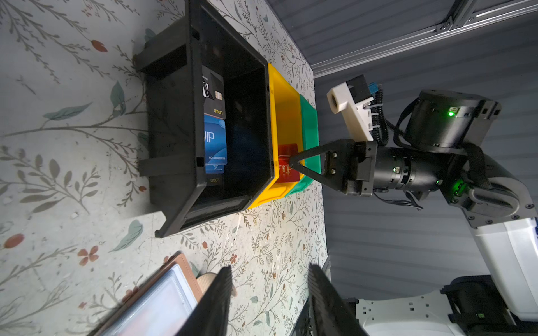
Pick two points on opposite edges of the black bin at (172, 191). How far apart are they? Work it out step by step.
True span ≈ 12.8 cm
Edges: (148, 120), (269, 113)
Span in the image = √((269 − 148)² + (120 − 113)²) = 121 px
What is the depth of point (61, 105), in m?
0.13
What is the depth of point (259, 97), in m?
0.23
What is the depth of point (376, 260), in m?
0.72
